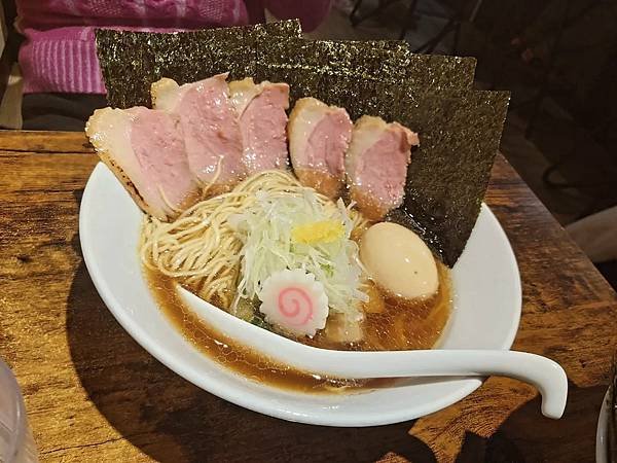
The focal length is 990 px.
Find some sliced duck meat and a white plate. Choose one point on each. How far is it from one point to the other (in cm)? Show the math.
Sliced duck meat: pixel (206, 129), depth ≈ 59.0 cm
White plate: pixel (366, 407), depth ≈ 46.7 cm
Gap in the image plane ≈ 16.9 cm
Depth gap = 59.0 - 46.7 = 12.3 cm
Straight-line distance = √(gap in the image plane² + depth gap²) = √(16.9² + 12.3²) = 20.9 cm
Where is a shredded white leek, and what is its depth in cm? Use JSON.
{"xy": [292, 254], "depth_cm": 55.6}
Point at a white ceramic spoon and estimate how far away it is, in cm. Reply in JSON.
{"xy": [394, 360], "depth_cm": 48.8}
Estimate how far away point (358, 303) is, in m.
0.558
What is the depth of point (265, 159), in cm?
62.0
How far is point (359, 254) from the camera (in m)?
0.583
